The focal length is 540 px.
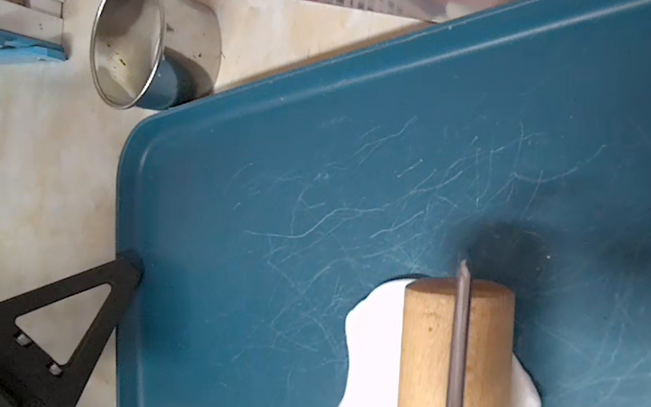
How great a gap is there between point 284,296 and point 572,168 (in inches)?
5.56

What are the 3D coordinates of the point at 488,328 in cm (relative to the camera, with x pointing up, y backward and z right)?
(-3.4, -15.2, 4.9)

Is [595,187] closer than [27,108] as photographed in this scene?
Yes

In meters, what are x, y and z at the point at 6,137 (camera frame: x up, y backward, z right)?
(0.046, -0.466, -0.230)

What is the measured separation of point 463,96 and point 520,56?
0.082ft

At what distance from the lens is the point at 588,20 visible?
16.4 cm

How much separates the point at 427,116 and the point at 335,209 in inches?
2.25

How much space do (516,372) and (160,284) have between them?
20.9 centimetres

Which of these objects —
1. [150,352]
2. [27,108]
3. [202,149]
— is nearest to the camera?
[202,149]

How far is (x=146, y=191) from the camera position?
329mm

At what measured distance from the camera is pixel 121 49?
33.6 centimetres

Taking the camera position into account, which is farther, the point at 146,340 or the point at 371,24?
the point at 146,340

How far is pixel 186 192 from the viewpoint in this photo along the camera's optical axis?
0.304 metres

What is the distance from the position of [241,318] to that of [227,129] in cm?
8.7

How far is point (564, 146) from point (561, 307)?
51mm

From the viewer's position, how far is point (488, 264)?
18.6cm

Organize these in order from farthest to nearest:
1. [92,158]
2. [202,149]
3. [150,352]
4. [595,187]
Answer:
[92,158] > [150,352] > [202,149] > [595,187]

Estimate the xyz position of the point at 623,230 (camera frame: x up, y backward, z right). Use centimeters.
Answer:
(-0.8, -15.5, 9.5)

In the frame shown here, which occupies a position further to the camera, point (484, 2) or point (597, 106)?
point (484, 2)

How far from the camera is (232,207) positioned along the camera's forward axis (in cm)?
28.0

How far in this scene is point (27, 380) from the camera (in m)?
0.300

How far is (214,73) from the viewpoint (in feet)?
0.978

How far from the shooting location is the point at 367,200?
0.224 metres
